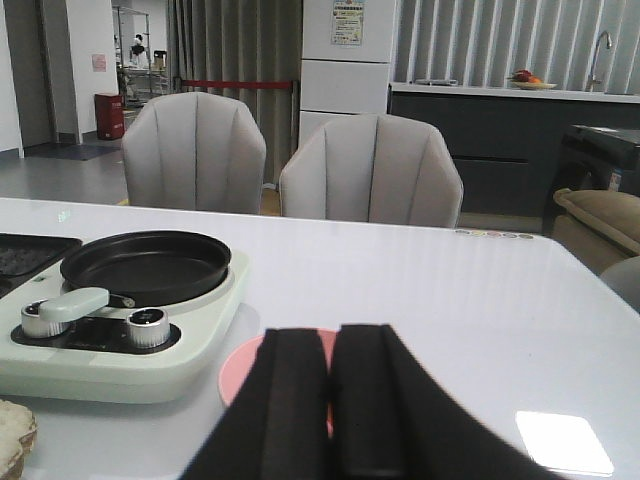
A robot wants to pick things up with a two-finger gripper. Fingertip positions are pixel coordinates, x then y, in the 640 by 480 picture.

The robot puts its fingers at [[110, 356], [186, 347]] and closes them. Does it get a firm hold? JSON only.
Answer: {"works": false, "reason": "misses"}

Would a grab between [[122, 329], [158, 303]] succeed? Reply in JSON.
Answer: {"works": false, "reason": "finger_hits_object"}

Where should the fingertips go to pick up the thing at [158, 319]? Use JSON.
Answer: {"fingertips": [[111, 338], [182, 328]]}

